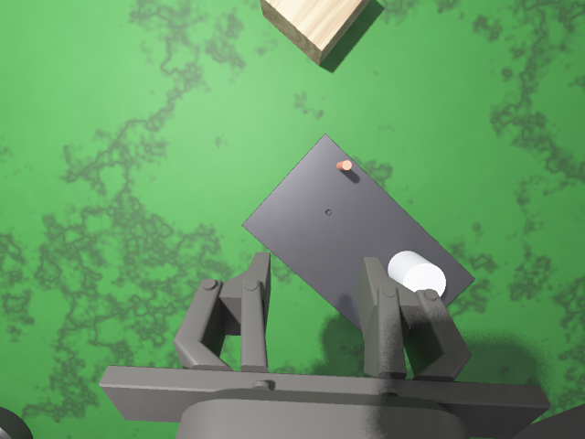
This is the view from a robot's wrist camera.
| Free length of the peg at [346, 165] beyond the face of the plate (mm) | 32 |
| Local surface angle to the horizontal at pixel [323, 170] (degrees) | 0 |
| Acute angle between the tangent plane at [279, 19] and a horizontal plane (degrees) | 89 |
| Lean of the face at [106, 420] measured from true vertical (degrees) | 90 |
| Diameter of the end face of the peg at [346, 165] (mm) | 7 |
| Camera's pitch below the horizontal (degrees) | 81 |
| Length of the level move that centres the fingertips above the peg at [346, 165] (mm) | 59 |
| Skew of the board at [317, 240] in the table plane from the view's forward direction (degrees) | 48 |
